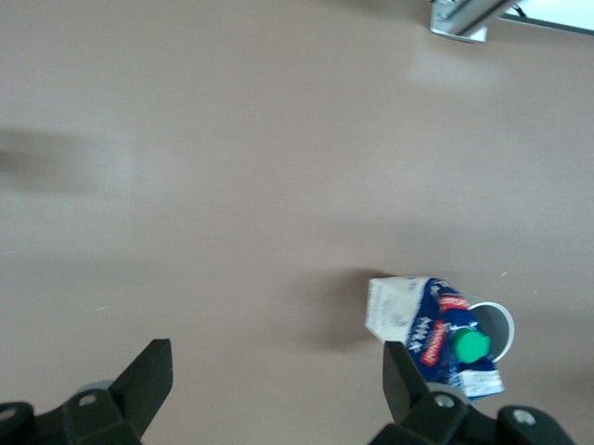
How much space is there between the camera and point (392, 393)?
135 mm

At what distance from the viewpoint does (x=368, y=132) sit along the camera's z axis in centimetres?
49.8

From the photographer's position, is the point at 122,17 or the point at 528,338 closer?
the point at 122,17

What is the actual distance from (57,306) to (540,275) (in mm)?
694

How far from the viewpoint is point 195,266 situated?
18.94 inches

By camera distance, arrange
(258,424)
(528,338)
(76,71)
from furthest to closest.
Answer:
1. (528,338)
2. (258,424)
3. (76,71)

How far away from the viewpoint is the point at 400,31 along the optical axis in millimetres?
493

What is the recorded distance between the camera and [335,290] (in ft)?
1.673

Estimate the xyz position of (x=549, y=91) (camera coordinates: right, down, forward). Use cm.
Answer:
(37.2, -20.1, 53.0)

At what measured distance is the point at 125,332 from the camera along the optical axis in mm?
475

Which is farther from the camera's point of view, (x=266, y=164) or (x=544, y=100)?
(x=544, y=100)

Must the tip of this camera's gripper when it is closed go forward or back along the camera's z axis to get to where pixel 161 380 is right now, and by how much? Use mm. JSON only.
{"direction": "back", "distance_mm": 22}

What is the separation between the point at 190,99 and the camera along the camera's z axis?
0.463 m

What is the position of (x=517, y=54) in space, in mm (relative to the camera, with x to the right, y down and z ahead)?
(317, -251, 519)

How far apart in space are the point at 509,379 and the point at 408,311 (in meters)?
0.291

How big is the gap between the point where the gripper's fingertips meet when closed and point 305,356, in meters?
0.369

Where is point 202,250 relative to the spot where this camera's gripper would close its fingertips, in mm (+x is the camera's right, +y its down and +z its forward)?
(-119, -30, 316)

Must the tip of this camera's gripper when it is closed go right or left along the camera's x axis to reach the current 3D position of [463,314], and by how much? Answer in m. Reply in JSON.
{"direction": "right", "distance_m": 0.171}

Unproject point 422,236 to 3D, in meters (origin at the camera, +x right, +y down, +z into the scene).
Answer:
(0.178, 0.015, 0.521)

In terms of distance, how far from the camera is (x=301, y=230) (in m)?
0.496

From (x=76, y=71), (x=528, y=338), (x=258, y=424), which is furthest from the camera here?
(x=528, y=338)

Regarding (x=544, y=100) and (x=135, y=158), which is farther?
(x=544, y=100)

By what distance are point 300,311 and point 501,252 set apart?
0.317m

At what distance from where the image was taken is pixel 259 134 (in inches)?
18.84

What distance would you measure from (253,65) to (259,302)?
318 millimetres

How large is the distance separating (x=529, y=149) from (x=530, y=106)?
6.4cm
